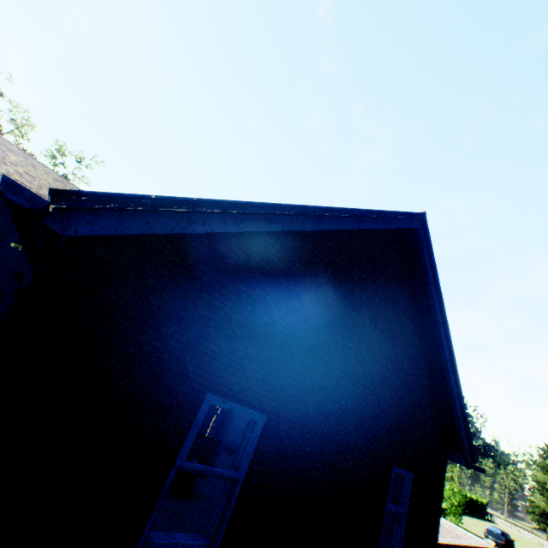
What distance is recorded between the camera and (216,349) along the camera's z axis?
343 cm

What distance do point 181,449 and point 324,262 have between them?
3.43 metres

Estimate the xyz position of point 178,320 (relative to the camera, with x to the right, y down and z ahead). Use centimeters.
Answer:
(-110, 54, 315)

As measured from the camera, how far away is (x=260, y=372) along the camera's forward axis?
3.84m

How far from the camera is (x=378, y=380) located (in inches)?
226

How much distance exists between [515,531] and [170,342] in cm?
9459

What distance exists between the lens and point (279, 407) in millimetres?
4008

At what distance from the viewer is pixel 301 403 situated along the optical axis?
4.30 meters

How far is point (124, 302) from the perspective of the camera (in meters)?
2.81

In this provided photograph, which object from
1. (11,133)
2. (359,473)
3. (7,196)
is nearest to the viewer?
(7,196)

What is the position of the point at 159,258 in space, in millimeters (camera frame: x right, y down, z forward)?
(-1280, -177, 3068)

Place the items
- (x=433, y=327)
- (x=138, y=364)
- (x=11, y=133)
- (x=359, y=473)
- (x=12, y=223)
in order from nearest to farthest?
(x=138, y=364)
(x=359, y=473)
(x=433, y=327)
(x=12, y=223)
(x=11, y=133)

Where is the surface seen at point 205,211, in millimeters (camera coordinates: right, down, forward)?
(-697, -644, 2805)

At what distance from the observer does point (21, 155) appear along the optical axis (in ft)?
64.6

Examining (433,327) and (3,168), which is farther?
(3,168)

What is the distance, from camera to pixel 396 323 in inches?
253

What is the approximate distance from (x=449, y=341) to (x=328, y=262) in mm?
4359

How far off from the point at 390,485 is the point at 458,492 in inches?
1510

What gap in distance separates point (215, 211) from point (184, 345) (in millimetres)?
1577

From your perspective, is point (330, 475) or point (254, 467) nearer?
point (254, 467)

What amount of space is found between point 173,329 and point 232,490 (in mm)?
2235

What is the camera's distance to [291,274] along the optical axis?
4.36 m

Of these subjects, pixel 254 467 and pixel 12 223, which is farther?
pixel 12 223
